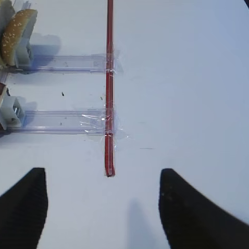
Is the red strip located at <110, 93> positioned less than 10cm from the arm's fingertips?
no
